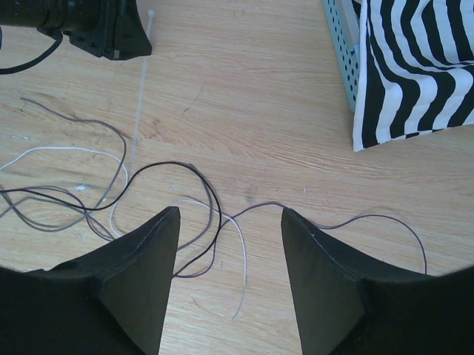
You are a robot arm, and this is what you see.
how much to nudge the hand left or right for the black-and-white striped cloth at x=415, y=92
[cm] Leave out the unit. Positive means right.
+19.9

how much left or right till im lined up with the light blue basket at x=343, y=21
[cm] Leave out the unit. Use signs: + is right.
+13.0

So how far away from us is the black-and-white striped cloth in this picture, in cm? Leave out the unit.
31.6

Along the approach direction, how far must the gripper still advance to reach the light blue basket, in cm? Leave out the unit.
28.6

